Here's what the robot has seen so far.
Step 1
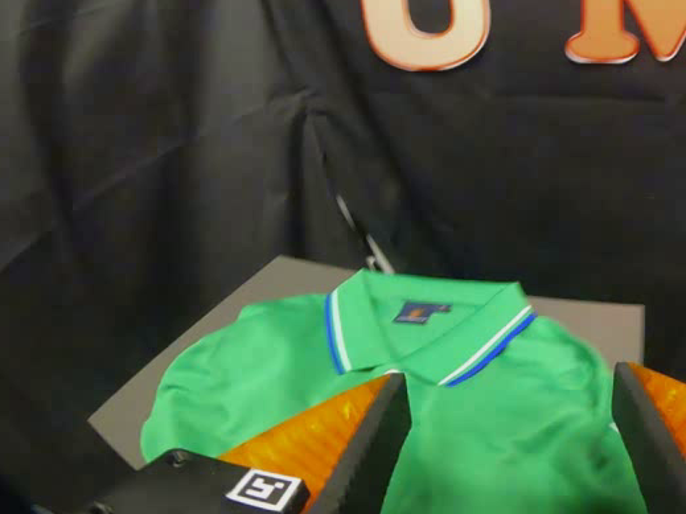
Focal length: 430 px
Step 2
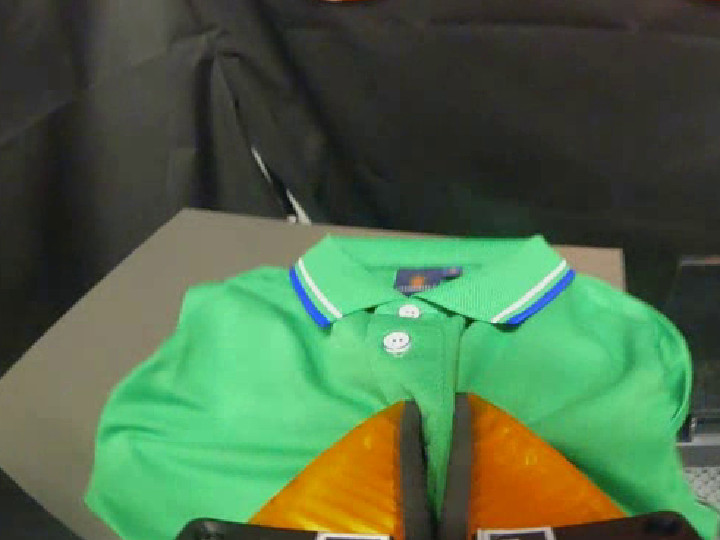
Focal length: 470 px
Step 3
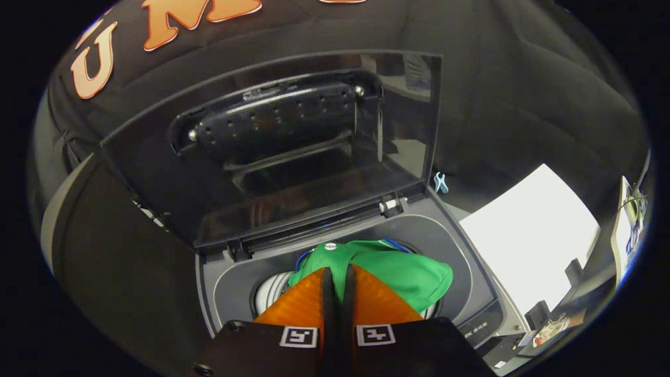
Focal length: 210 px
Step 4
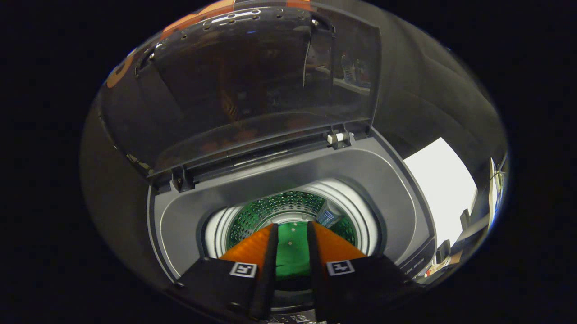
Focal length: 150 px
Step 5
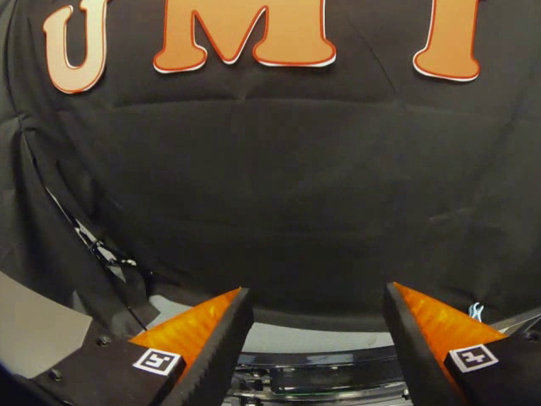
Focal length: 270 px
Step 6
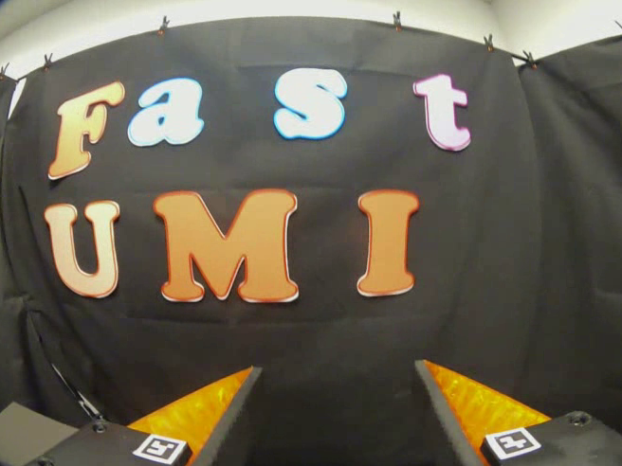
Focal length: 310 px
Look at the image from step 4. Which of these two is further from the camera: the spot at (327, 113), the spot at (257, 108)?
I'd go with the spot at (327, 113).

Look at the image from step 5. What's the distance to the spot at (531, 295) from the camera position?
63.9 cm from the camera.

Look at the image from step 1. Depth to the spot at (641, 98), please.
Somewhere near 50.9 cm.

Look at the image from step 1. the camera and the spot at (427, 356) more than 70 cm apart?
no

